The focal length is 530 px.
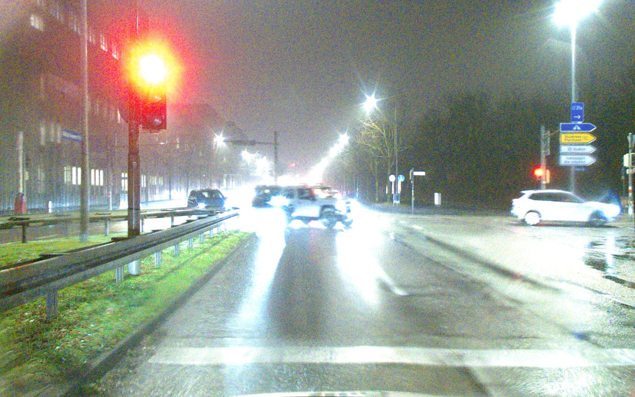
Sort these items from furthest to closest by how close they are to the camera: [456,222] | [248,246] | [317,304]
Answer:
[456,222] > [248,246] > [317,304]

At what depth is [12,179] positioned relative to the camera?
36.7 meters

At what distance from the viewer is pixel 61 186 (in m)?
51.8

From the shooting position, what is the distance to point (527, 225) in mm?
23375

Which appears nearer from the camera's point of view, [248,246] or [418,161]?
[248,246]

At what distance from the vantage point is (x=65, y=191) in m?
53.0

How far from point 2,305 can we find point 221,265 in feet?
21.9

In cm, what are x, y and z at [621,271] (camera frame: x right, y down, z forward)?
(595, 145, 1061)

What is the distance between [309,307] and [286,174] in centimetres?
3825

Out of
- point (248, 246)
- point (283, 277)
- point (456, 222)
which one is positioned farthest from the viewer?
point (456, 222)

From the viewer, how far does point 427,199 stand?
65.1m

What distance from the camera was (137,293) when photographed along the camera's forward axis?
686 centimetres

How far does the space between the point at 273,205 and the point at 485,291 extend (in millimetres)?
16066

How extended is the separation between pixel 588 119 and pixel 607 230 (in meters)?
7.43

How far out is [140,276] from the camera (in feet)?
28.0

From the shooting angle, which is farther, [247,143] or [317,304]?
[247,143]

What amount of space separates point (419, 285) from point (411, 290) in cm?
63

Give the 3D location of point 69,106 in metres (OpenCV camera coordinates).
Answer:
(-25.39, -8.46, 53.58)

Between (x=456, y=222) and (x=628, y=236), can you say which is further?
(x=456, y=222)

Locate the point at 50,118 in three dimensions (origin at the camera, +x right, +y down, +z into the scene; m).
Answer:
(-25.35, -6.77, 49.71)

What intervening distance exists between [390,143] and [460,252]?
45210 millimetres

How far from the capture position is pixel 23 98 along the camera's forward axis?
4487 centimetres

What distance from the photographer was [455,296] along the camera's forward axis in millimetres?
8164
